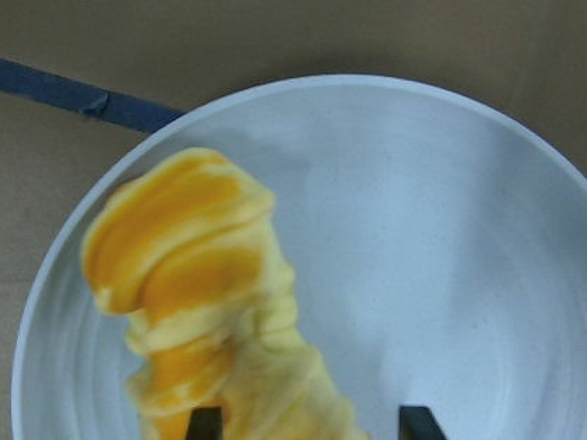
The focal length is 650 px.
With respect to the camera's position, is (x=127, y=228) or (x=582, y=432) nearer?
(x=127, y=228)

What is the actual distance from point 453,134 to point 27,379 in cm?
15.0

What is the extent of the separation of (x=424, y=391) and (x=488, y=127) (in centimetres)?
9.2

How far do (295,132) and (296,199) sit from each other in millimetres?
24

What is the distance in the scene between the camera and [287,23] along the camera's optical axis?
0.213 m

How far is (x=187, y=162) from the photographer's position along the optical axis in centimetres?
18.7

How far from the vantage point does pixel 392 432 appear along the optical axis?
226 millimetres

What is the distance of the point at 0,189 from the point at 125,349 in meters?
0.067

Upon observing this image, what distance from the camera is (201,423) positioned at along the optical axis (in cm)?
14.7

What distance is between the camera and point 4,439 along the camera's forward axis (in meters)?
0.220

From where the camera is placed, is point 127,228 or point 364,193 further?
point 364,193

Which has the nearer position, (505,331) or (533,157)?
(533,157)

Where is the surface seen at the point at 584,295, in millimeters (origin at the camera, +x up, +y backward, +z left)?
(-24, -213, -93)

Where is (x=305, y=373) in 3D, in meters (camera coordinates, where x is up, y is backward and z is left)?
(-0.043, -0.184, -0.003)

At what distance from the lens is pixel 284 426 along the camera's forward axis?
0.178m

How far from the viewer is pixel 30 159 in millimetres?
211

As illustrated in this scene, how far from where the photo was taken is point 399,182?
0.705 ft

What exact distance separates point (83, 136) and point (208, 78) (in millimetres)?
46

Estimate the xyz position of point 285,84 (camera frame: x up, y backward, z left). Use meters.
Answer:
(0.039, -0.188, 0.002)

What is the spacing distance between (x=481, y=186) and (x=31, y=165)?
0.481 feet

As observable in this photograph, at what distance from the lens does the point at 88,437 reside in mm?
209
